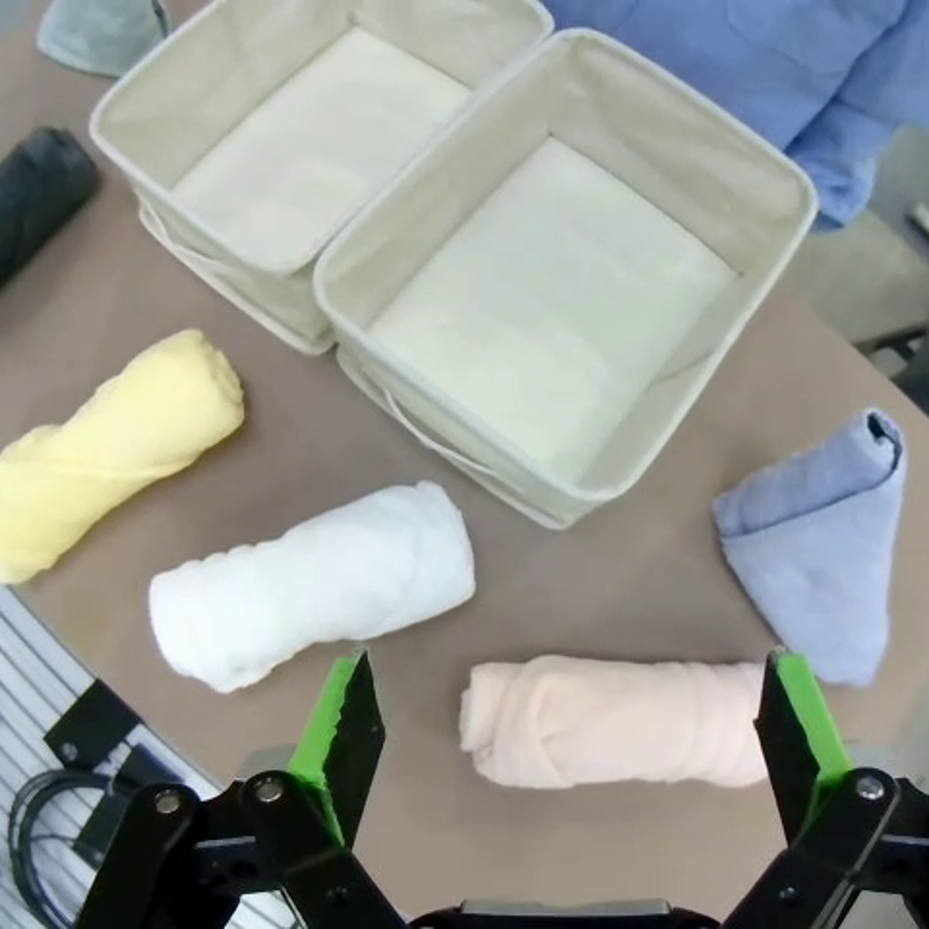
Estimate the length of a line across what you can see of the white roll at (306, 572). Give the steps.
True size ≈ 7.3 cm
Endpoints: (290, 528), (331, 639)
Apparent size = √((331 − 290)² + (639 − 528)²) = 118 px
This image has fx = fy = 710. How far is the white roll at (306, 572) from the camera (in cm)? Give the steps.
Depth = focal length × true size / apparent size = 710 × 7.3 / 118 = 43.9 cm
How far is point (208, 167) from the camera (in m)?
0.502
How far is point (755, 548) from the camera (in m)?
0.475
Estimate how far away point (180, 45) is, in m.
0.383
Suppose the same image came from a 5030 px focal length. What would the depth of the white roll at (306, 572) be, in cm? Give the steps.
Depth = focal length × true size / apparent size = 5030 × 7.3 / 118 = 311.2 cm
